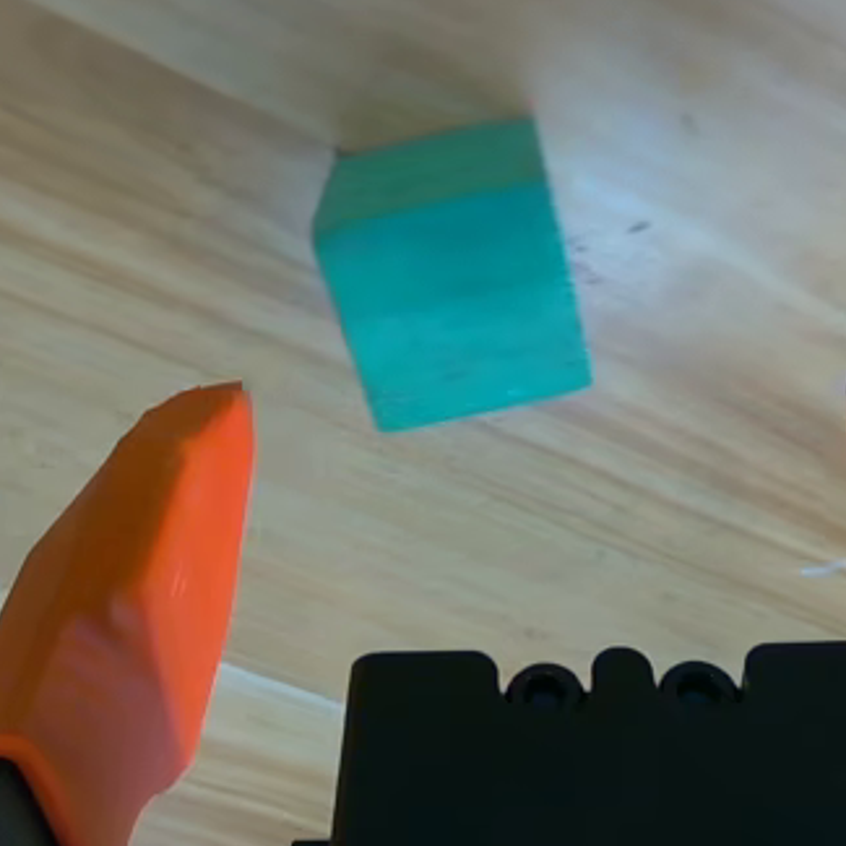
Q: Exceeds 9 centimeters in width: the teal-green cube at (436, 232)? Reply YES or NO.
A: NO
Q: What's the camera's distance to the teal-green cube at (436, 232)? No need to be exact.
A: 17 centimeters
